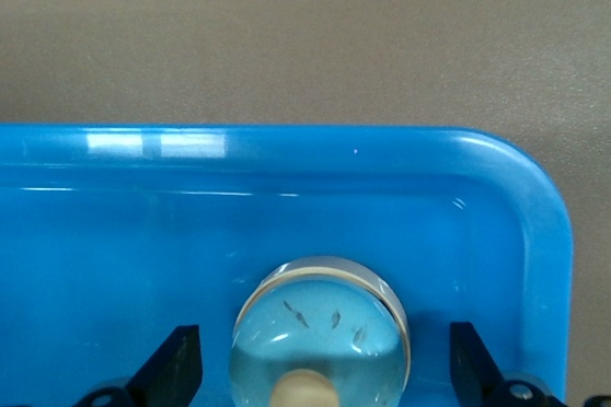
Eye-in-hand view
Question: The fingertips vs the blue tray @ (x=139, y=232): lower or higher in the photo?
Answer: lower

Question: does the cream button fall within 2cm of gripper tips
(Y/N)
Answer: N

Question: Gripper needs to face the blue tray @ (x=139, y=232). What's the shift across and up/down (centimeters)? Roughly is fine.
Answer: 7cm to the left, 4cm up

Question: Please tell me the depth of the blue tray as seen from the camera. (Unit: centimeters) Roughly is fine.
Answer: 16cm

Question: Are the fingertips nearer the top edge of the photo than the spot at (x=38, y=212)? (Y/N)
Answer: N

